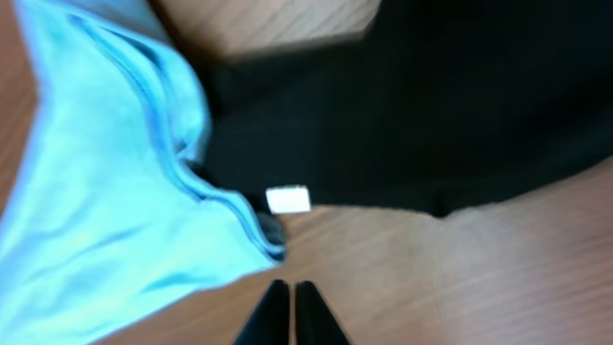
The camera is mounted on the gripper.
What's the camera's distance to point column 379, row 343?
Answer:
0.288 m
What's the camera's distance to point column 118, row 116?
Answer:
0.229 m
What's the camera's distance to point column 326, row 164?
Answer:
0.222 m
